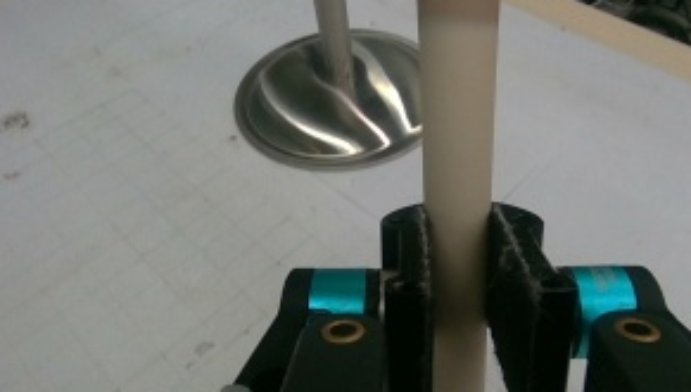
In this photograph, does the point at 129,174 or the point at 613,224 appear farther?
the point at 129,174

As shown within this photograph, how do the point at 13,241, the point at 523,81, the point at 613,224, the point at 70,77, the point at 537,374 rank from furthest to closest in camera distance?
1. the point at 70,77
2. the point at 523,81
3. the point at 13,241
4. the point at 613,224
5. the point at 537,374

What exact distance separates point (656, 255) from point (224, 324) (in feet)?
0.736

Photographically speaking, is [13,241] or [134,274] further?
[13,241]

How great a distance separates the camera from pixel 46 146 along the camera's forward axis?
36.2 cm

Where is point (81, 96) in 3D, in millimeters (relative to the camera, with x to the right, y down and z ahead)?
(-186, -70, 395)

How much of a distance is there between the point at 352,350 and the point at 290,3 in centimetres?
43.0

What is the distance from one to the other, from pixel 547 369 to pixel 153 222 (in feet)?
0.897

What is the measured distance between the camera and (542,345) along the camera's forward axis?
72 millimetres

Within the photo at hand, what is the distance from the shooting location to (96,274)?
0.288m

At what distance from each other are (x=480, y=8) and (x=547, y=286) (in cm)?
4.3

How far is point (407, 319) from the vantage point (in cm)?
7.4

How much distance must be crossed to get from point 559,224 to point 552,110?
9.5 cm

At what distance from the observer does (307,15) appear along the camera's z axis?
43.6 centimetres

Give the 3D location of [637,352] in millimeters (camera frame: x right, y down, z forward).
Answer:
(36, 19, 59)

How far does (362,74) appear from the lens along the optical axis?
1.190ft

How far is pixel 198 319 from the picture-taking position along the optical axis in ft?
0.860

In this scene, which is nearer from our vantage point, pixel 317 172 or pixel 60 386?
pixel 60 386

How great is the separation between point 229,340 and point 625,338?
0.714 feet

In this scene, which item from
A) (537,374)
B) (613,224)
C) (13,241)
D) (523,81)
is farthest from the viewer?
(523,81)

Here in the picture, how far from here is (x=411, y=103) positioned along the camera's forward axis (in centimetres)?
34.1

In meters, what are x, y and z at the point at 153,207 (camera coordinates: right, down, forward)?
(-0.111, 0.007, 0.315)

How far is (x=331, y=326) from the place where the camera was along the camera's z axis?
2.70 inches
